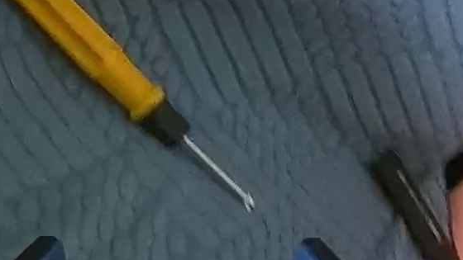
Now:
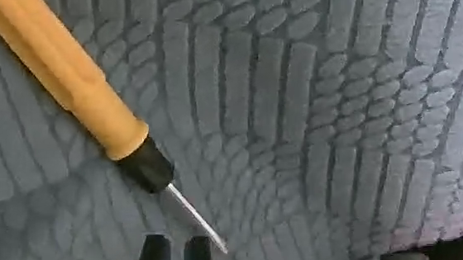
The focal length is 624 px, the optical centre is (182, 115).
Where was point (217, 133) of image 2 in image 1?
[241, 95]
